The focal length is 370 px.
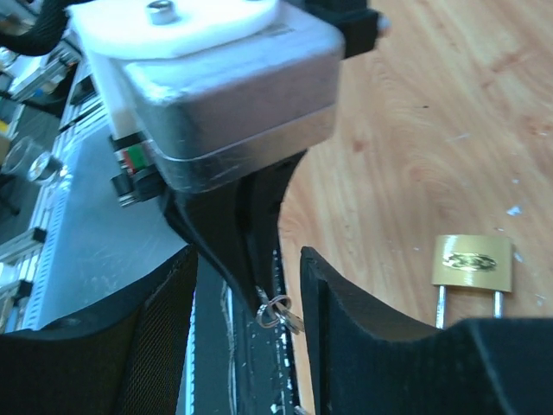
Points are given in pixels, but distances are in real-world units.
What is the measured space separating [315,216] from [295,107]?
0.353 m

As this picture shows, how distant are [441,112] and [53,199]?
764mm

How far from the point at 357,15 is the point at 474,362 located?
70mm

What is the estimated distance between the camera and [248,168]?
8.0 centimetres

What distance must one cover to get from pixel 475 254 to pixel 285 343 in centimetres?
19.5

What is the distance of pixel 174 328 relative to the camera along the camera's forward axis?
9.9cm

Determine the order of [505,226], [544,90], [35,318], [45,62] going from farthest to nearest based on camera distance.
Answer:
[45,62] > [35,318] > [544,90] > [505,226]

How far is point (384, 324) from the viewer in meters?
0.074

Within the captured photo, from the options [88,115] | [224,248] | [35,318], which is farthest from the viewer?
[88,115]

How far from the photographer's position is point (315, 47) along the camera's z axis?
68 mm

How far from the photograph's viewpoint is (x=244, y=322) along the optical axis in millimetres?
408

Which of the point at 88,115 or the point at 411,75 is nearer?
the point at 411,75

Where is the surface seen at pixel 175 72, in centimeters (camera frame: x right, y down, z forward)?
(-1.8, -2.4, 6.5)

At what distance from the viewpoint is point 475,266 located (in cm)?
30.4

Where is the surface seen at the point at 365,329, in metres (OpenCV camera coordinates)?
(0.016, 0.022, 0.068)

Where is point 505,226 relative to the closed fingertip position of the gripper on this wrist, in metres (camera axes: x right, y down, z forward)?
(0.205, -0.002, 0.172)

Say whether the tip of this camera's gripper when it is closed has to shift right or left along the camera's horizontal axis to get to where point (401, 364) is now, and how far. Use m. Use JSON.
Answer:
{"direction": "right", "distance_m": 0.026}

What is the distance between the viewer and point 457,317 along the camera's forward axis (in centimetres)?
30.9

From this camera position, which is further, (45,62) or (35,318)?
(45,62)

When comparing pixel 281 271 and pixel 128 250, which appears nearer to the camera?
pixel 281 271

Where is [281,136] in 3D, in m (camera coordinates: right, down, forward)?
(0.001, -0.015, 0.078)

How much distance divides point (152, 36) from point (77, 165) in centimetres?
83.6

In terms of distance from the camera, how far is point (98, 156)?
76.2 cm

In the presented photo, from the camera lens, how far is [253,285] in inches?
7.33

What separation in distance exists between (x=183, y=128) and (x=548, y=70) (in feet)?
1.380

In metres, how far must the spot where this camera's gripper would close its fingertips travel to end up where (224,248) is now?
0.017

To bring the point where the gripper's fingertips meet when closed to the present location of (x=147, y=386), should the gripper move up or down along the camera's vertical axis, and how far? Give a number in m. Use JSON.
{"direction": "down", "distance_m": 0.018}
